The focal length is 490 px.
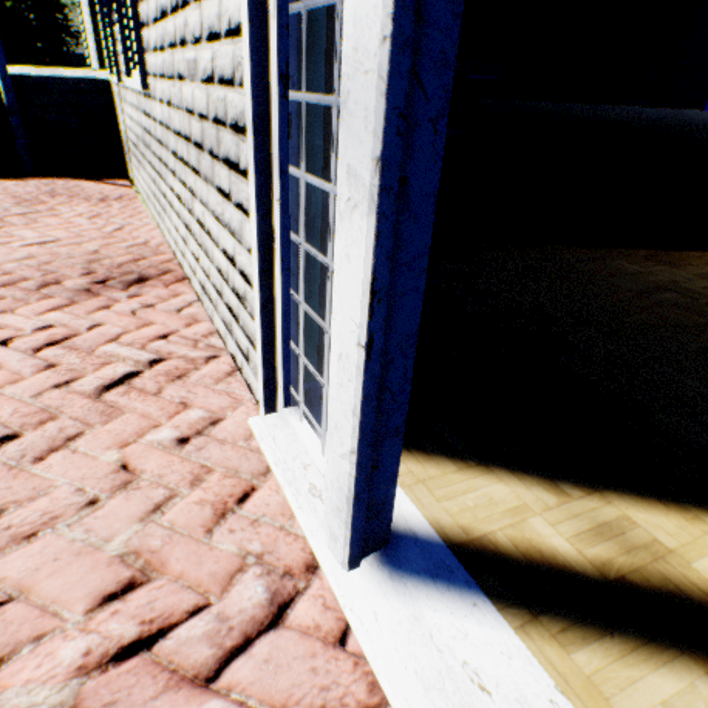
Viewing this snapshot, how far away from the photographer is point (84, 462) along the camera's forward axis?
164 centimetres

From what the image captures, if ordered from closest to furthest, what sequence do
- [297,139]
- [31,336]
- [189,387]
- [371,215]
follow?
[371,215] < [297,139] < [189,387] < [31,336]

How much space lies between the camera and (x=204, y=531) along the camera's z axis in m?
1.44

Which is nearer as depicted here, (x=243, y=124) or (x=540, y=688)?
(x=540, y=688)

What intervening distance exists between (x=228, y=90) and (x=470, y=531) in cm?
148

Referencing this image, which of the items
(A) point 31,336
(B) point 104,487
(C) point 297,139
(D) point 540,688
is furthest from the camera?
(A) point 31,336

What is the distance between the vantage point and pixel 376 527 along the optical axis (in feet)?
4.07

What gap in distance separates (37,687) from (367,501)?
82 centimetres

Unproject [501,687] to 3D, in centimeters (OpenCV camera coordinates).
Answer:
(31, 69, 100)

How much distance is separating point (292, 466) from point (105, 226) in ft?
11.6

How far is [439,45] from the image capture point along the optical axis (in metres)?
0.77

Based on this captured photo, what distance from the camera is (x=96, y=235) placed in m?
3.89

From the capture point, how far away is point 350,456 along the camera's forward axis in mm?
1066

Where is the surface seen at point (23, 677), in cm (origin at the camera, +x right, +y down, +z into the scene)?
(-73, 72, 104)

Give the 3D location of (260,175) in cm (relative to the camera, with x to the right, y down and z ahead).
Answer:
(-26, -48, 137)

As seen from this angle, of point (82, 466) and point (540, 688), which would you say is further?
point (82, 466)

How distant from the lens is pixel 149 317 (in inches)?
106

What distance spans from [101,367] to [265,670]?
158cm

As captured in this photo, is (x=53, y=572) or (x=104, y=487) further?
(x=104, y=487)

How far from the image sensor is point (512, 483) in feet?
5.15

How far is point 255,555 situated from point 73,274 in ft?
8.42

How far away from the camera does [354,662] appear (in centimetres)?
114

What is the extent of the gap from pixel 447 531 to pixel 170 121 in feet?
7.88
